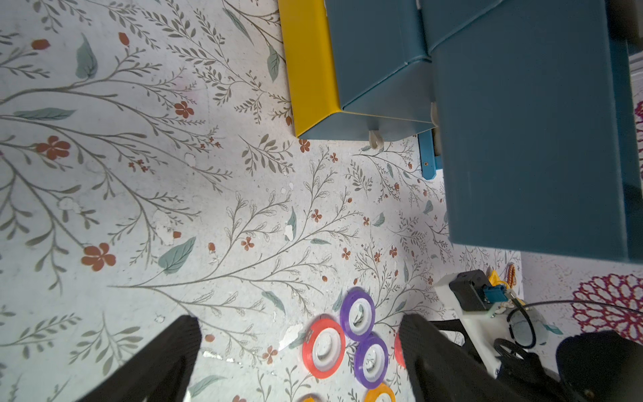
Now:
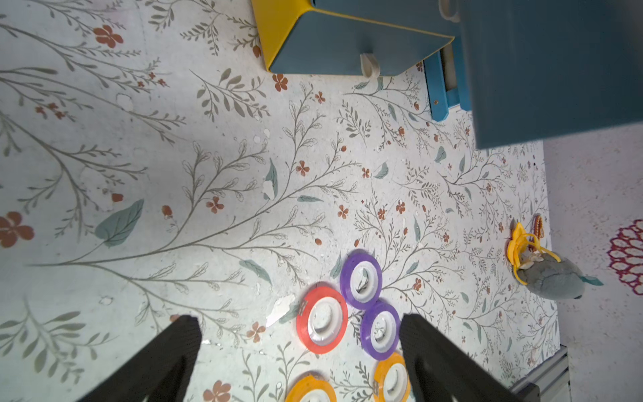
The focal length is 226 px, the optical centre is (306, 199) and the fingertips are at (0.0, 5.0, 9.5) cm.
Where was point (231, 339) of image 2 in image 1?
[250, 360]
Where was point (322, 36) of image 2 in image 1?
[344, 122]
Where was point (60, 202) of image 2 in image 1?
[136, 237]
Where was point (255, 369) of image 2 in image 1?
[266, 387]
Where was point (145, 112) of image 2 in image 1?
[203, 167]
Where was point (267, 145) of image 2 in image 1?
[290, 195]
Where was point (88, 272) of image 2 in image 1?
[149, 294]
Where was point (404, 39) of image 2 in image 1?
[403, 124]
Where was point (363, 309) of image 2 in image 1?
[358, 341]
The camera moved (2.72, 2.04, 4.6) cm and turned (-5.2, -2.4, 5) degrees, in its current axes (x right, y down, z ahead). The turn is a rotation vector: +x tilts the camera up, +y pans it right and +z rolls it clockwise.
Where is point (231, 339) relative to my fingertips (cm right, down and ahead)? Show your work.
Match in image 1: (250, 360)
Lens distortion: small
Corrected for the turn = (250, 360) rotated by (5.2, 2.4, -5) degrees = (275, 333)
Disparity in x = 275 - 231 = 44 px
Pixels from centre = 275 - 306 = -31 px
Depth = (focal length * move right - pixels from centre * move ahead) / disparity = (226 * 2.72 - (-31) * 4.6) / 44 = (614.72 - (-142.6)) / 44 = 757.32 / 44 = 17.2 cm
Right of the camera ≈ -5.6 cm
Down from the camera ≈ 10.1 cm
From the fingertips = (right, down, depth) - fingertips = (-5.6, 10.1, 17.2) - (0.0, 5.0, 9.5) = (-5.6, 5.1, 7.7) cm
Between the fingers? no
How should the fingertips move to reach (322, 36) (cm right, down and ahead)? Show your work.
Match in image 1: (344, 122)
Lens distortion: small
Corrected for the turn = (344, 122) rotated by (5.2, 2.4, -5) degrees = (347, 94)
Disparity in y = 94 - 36 = 58 px
Pixels from centre = 94 - 199 = -105 px
Depth = (focal length * move down - pixels from centre * move ahead) / disparity = (226 * 2.04 - (-105) * 4.6) / 58 = (461.04 - (-483)) / 58 = 944.04 / 58 = 16.3 cm
Right of the camera ≈ 1.2 cm
Down from the camera ≈ -11.1 cm
From the fingertips = (right, down, depth) - fingertips = (1.2, -11.1, 16.3) - (0.0, 5.0, 9.5) = (1.2, -16.1, 6.8) cm
Between the fingers? no
